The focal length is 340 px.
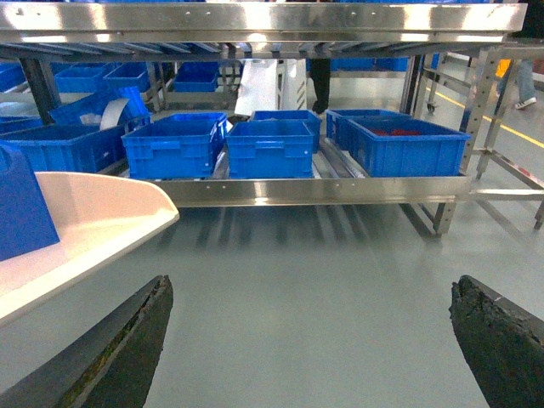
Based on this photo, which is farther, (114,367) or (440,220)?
(440,220)

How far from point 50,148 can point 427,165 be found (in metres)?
1.34

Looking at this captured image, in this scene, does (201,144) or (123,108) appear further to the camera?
(123,108)

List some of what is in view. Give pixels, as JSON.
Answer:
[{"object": "steel shelf rack", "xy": [297, 191]}]

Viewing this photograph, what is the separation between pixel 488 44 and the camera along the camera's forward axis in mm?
1088

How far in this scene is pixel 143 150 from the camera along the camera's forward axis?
49.73 inches

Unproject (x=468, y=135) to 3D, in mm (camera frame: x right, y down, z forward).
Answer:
(703, -276, 1247)

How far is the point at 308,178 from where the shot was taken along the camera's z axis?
1253mm

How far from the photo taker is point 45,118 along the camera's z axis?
1.77 metres

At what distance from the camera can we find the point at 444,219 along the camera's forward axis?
1524 mm

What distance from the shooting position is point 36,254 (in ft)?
0.86

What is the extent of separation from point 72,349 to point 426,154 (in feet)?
4.42

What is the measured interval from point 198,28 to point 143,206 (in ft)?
2.83

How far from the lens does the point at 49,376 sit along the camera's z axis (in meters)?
0.06

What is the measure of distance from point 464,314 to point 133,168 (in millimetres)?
1351

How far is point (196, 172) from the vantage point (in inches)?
52.02

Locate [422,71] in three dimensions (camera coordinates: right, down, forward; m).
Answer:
(0.768, -0.735, 1.796)
